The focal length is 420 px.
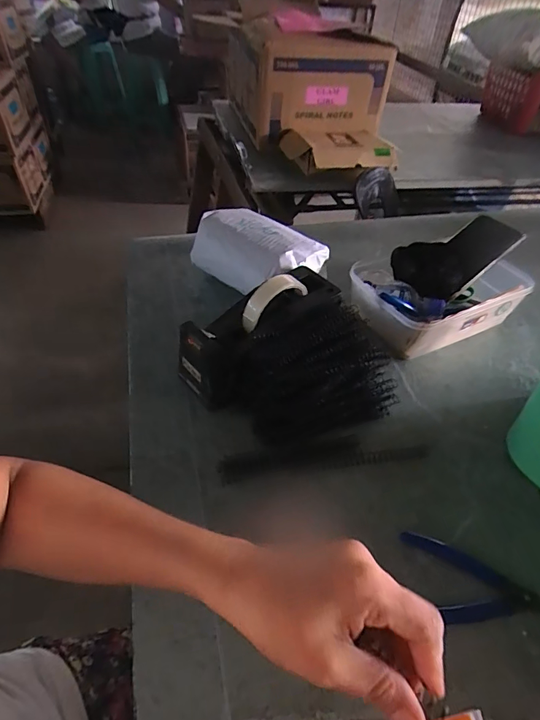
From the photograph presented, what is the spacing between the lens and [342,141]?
1414 millimetres

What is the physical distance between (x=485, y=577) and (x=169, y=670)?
0.28 metres

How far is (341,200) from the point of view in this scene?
146.9cm

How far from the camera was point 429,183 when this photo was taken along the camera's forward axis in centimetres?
151.8

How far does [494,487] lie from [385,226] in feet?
1.98

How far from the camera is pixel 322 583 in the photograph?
0.21m

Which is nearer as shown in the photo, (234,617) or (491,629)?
(234,617)

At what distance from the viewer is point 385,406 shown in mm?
496

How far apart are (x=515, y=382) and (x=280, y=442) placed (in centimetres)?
33.2

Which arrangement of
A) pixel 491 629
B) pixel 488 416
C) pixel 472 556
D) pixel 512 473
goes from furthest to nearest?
pixel 488 416 > pixel 512 473 > pixel 472 556 > pixel 491 629

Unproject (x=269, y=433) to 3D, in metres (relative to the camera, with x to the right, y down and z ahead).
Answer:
(-0.001, 0.080, 0.451)

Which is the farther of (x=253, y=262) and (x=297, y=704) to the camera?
(x=253, y=262)

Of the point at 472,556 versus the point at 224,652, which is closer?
the point at 224,652

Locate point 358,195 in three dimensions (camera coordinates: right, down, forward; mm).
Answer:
(291, -541, 1366)

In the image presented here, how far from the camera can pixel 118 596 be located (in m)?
0.49

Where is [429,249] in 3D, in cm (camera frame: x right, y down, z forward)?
(24.6, -17.0, 64.2)

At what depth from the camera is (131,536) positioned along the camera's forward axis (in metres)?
0.27

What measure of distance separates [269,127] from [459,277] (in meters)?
1.15

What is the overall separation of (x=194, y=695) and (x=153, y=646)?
4.5cm

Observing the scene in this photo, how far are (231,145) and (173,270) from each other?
4.011 feet

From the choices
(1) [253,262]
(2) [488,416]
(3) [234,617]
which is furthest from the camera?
(1) [253,262]

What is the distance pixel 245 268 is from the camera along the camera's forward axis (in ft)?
1.97

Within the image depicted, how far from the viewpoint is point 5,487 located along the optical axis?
28.7 cm
